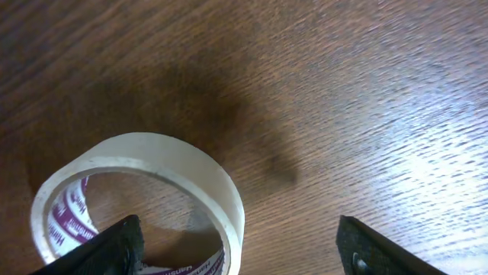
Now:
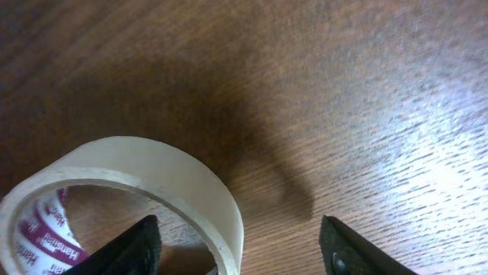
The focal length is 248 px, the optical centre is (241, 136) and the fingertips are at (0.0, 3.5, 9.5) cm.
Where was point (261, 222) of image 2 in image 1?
[259, 209]
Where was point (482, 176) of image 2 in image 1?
[448, 165]
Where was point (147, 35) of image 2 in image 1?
[164, 46]
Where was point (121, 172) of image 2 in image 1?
[142, 160]
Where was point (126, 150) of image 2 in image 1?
[144, 143]
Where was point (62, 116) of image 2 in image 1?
[87, 115]
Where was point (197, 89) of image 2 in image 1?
[205, 91]
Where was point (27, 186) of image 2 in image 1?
[63, 174]
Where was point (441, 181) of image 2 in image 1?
[414, 170]
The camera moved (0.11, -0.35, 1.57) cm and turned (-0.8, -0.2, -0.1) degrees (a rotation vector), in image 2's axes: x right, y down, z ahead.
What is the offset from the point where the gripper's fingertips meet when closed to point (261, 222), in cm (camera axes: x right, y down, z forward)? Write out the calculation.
In image 1: (259, 209)
Lens distortion: small
Corrected for the turn = (259, 209) rotated by (0.8, 0.2, 0.1) degrees = (260, 205)
Parallax in y = 205 - 222 = -17 px
Pixels from centre = 205 - 136 = 69 px
Depth = (focal length × move down - pixels from centre × move ahead) / parallax = (248 × (-0.35) - 69 × 1.57) / (-17) = (-86.8 - 108.33) / (-17) = -195.13 / (-17) = 11.5 cm
Right of the camera = (x - centre x) × depth / focal length = (261 - 241) × 11.5 / 248 = 0.9 cm
Down from the camera = (y - centre y) × depth / focal length = (222 - 136) × 11.5 / 248 = 4.0 cm
From the fingertips = (right, down, depth) - fingertips = (0.9, 4.0, 11.5) - (0.0, 3.5, 9.5) = (0.9, 0.5, 2.0) cm
Between the fingers? no
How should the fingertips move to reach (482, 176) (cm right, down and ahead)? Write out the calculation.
In image 1: (448, 165)
Lens distortion: small
Corrected for the turn = (448, 165) rotated by (0.8, 0.2, 0.1) degrees = (449, 162)
Parallax in x = 449 - 482 = -33 px
Pixels from centre = 449 - 241 = 208 px
Depth = (focal length × move right - pixels from centre × move ahead) / parallax = (248 × 0.11 - 208 × 1.57) / (-33) = (27.28 - 326.56) / (-33) = -299.28 / (-33) = 9.1 cm
Right of the camera = (x - centre x) × depth / focal length = (482 - 241) × 9.1 / 248 = 8.8 cm
Down from the camera = (y - centre y) × depth / focal length = (176 - 136) × 9.1 / 248 = 1.5 cm
From the fingertips = (right, down, depth) - fingertips = (8.8, 1.5, 9.1) - (0.0, 3.5, 9.5) = (8.8, -2.0, -0.4) cm
Between the fingers? no
